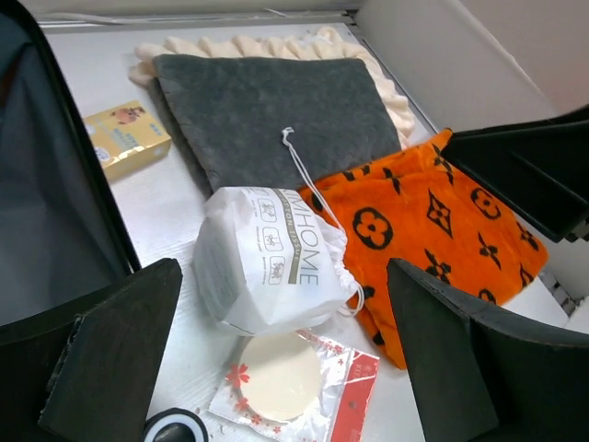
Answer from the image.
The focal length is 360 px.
Need depth of the bag at (267, 267) from the camera. I need it in m. Answer in a sentence.

It's about 0.291 m away.

Quick one: depth of point (132, 286)? I need it in m. Answer in a sentence.

It's 0.108 m away.

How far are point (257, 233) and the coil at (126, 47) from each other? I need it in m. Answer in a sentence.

I can't tell, because I don't see any coil.

Find which of point (74, 119) and point (265, 405) lies farther from the camera. Answer in a sentence.

Point (265, 405) is deeper.

